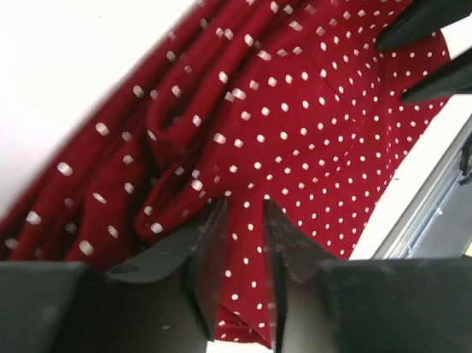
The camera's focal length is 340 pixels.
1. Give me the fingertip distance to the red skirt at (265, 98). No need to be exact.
0.05 m
